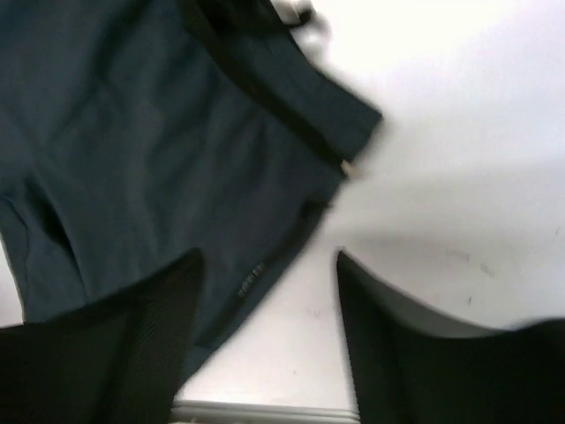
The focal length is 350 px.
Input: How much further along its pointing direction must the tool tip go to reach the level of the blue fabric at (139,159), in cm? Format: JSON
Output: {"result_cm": 13}
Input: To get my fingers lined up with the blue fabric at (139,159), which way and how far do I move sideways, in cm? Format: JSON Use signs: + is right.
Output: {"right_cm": -11}
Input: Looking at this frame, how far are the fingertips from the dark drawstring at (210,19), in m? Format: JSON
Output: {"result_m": 0.16}
